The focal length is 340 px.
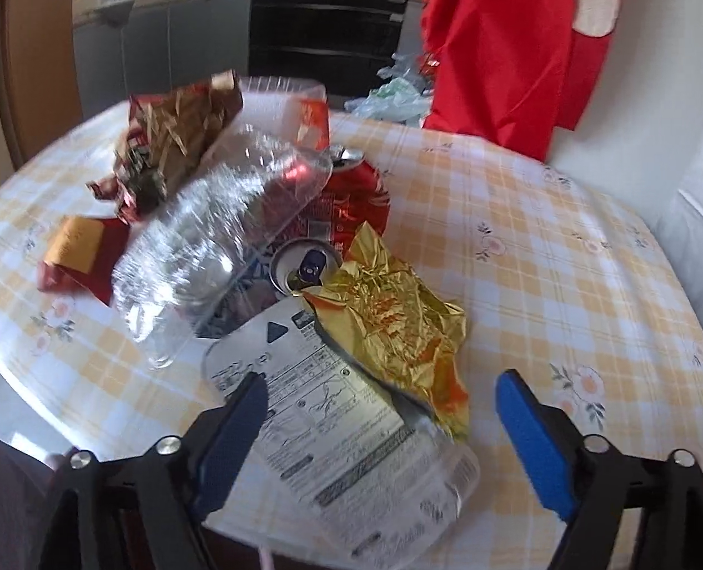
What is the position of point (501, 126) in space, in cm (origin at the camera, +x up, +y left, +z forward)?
(27.0, -24.8, 49.3)

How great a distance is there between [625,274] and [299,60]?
1988mm

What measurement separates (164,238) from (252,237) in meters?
0.068

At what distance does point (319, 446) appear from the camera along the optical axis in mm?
173

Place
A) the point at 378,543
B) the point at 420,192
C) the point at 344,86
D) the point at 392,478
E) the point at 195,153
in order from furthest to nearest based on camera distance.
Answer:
the point at 344,86
the point at 420,192
the point at 195,153
the point at 392,478
the point at 378,543

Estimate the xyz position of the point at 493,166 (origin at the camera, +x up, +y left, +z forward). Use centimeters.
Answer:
(18.9, -21.9, 48.1)

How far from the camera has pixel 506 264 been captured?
32.5 centimetres

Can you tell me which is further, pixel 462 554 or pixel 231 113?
pixel 231 113

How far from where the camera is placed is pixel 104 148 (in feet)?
1.439

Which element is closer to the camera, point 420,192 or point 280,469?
point 280,469

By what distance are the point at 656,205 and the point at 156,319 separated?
32.21 inches

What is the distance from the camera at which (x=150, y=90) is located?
1.363 m

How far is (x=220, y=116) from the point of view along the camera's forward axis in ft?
0.710

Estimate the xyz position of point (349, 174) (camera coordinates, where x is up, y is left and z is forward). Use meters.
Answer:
(0.080, 0.002, 0.238)

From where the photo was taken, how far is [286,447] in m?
0.170

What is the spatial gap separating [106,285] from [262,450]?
0.192 metres

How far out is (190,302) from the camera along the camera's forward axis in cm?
19.6

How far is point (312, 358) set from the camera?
0.669 ft

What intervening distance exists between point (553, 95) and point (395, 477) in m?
0.543

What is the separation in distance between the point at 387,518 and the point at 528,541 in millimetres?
104

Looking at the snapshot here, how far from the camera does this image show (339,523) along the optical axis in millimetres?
145

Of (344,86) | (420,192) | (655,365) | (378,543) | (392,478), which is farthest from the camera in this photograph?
(344,86)

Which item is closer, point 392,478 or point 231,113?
point 392,478
